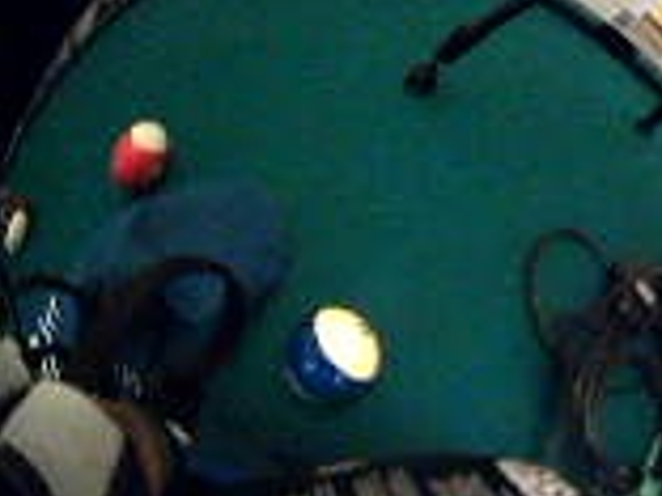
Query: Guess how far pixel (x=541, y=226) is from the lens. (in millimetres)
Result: roughly 292 mm
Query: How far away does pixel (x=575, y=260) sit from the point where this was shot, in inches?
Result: roughly 10.9 in
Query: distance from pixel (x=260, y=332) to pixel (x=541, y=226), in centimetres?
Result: roughly 26.4 cm
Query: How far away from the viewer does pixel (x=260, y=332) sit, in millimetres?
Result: roughly 245 mm
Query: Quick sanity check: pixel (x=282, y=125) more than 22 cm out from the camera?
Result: yes
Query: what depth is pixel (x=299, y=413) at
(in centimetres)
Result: roughly 22.0 cm
